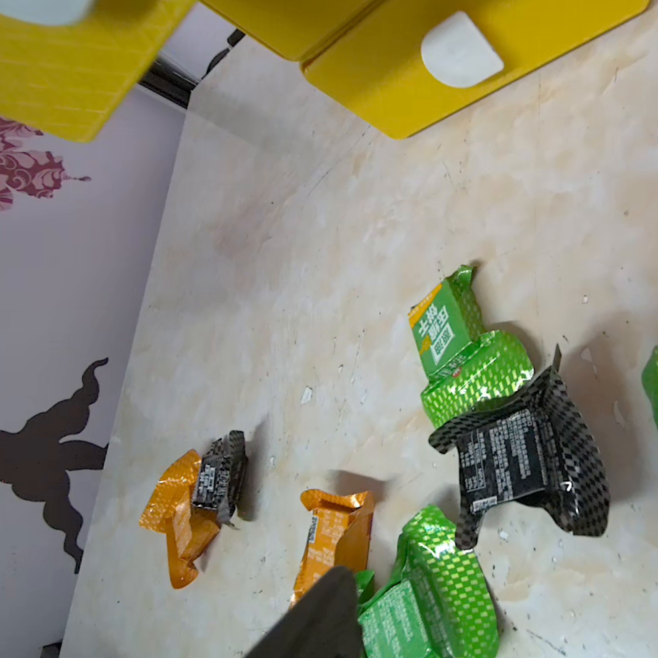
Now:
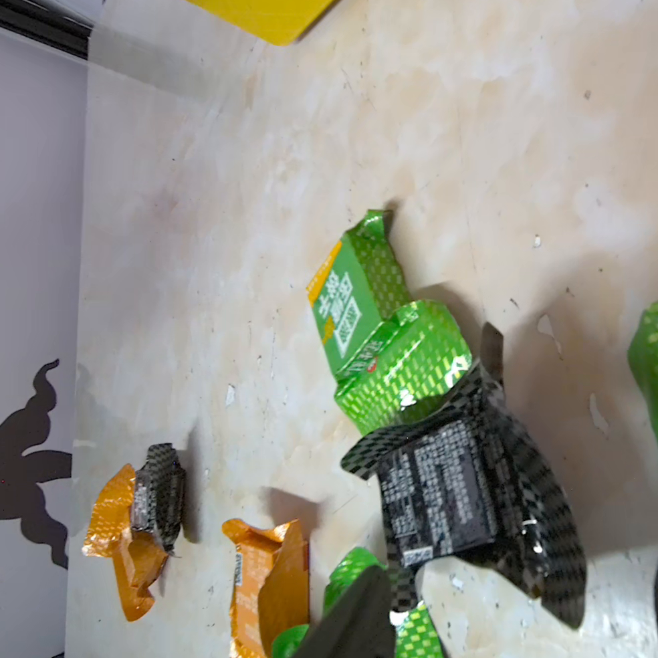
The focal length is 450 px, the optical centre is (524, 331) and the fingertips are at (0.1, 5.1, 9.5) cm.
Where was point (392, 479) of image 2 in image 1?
[469, 450]
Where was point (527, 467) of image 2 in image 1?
[570, 443]
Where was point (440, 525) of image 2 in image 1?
[504, 480]
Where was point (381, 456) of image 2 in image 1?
[461, 434]
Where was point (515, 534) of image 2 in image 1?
[557, 489]
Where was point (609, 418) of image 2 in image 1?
[626, 416]
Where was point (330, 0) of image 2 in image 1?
[441, 116]
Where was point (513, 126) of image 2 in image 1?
[574, 224]
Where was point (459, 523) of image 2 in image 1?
[519, 479]
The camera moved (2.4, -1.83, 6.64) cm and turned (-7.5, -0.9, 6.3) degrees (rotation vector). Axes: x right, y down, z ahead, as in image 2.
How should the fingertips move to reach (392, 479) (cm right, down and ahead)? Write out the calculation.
Match in image 1: (469, 450)
Lens distortion: small
With the camera's turn undone = (469, 450) rotated by (7.5, 0.9, -6.3) degrees = (487, 393)
Shift in x = 487 - 392 = 95 px
Pixels from centre = 487 - 524 = -37 px
Depth = (focal length × move right - pixels from centre × move ahead) / shift = (450 × 2.4 - (-37) × 6.64) / 95 = (1080 - (-245.68)) / 95 = 1325.68 / 95 = 14.0 cm
Right of the camera ≈ -4.1 cm
Down from the camera ≈ 4.3 cm
Offset = (right, down, depth) - fingertips = (-4.1, 4.3, 14.0) - (0.1, 5.1, 9.5) = (-4.2, -0.8, 4.5) cm
Between the fingers? no
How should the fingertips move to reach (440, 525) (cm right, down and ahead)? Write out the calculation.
Match in image 1: (504, 480)
Lens distortion: small
With the camera's turn undone = (504, 480) rotated by (7.5, 0.9, -6.3) degrees = (524, 418)
Shift in y = 418 - 525 = -107 px
Pixels from centre = 418 - 331 = 87 px
Depth = (focal length × move down - pixels from centre × move ahead) / shift = (450 × (-1.83) - 87 × 6.64) / (-107) = (-823.5 - 577.68) / (-107) = -1401.18 / (-107) = 13.1 cm
Right of the camera ≈ -2.5 cm
Down from the camera ≈ 5.3 cm
Offset = (right, down, depth) - fingertips = (-2.5, 5.3, 13.1) - (0.1, 5.1, 9.5) = (-2.6, 0.2, 3.6) cm
Between the fingers? no
